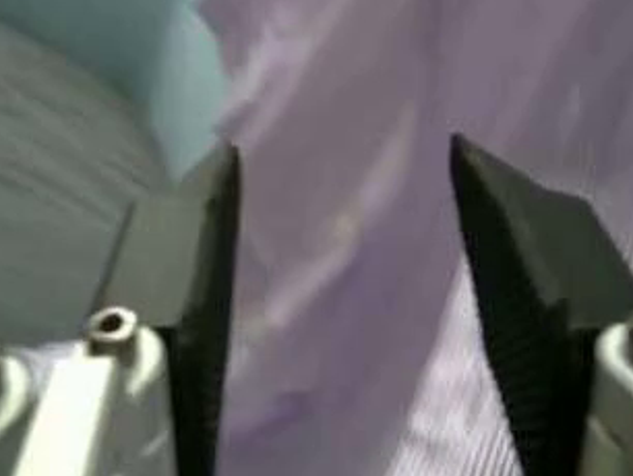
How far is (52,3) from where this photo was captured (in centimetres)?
128.6

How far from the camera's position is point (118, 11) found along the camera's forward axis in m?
1.342

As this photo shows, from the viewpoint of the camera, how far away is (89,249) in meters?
0.843

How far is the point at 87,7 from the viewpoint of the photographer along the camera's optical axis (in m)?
1.316

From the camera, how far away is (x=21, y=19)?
126.7cm

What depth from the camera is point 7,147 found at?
2.953ft

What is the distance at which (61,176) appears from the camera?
3.062 ft

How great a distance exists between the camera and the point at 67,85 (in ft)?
3.923

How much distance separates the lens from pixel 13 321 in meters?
0.658

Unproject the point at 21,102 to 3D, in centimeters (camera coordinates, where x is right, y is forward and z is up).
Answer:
(-46.3, 103.3, 16.0)
